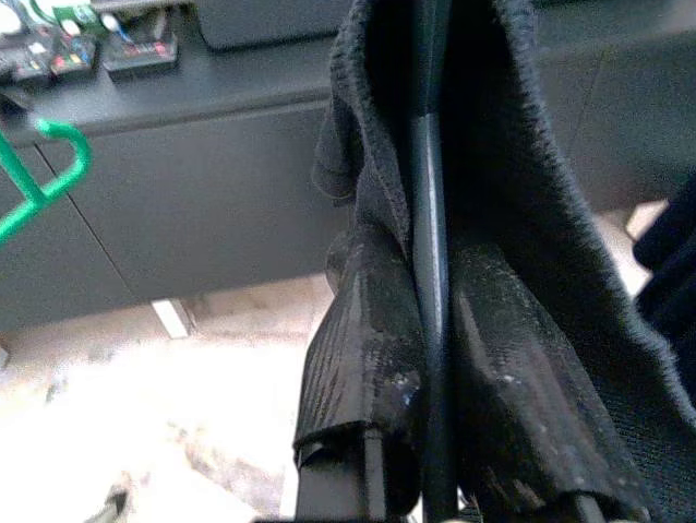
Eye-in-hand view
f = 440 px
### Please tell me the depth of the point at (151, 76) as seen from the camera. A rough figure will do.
57 centimeters

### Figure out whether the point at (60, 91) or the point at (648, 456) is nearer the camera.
the point at (648, 456)

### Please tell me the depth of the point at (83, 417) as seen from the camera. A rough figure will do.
86 centimeters

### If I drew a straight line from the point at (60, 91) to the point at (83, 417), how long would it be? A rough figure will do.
62 centimeters

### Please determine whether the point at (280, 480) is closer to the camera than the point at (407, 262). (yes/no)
no

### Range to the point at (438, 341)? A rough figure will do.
7 centimeters

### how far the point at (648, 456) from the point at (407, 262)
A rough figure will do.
6 centimeters

